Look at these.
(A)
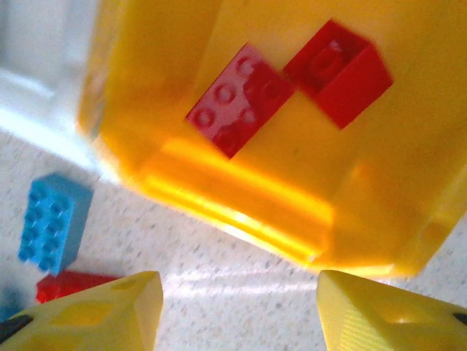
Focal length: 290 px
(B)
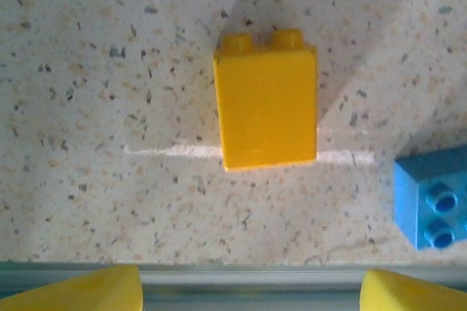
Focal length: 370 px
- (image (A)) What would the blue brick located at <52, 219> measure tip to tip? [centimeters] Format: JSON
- {"answer_cm": 6.7}
